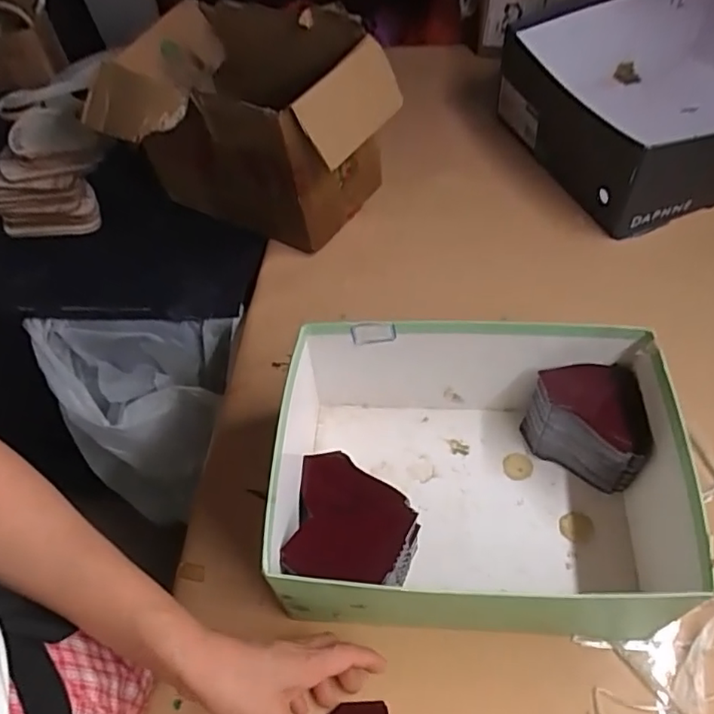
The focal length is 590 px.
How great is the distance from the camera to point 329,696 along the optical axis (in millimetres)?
421

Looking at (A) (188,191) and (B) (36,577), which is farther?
(A) (188,191)

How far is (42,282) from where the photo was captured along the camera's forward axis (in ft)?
2.76

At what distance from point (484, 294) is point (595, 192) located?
0.564ft

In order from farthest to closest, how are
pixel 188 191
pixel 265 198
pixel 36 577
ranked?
pixel 188 191
pixel 265 198
pixel 36 577

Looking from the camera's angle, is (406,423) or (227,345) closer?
(406,423)

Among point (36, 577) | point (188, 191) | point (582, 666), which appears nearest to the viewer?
point (36, 577)

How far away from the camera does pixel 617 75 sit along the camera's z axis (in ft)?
3.12

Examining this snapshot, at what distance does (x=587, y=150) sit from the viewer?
0.73 m

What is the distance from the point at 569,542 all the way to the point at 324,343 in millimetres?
289

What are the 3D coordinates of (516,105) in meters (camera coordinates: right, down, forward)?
(0.214, -0.326, 0.843)

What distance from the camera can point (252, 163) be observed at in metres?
0.68

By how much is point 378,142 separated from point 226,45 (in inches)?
8.61

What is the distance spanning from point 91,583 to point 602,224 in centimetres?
68.2

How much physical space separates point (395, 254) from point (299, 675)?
0.57 metres

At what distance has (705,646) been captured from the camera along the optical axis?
42.3 cm

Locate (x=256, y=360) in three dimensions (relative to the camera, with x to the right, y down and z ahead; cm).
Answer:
(-10.9, 0.8, 64.7)

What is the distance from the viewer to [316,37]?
708 mm

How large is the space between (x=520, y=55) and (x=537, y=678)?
2.528 feet

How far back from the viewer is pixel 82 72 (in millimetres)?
1119

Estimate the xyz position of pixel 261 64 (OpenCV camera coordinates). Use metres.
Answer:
(-0.116, -0.346, 0.776)

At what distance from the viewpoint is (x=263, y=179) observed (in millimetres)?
683

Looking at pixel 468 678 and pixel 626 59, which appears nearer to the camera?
pixel 468 678
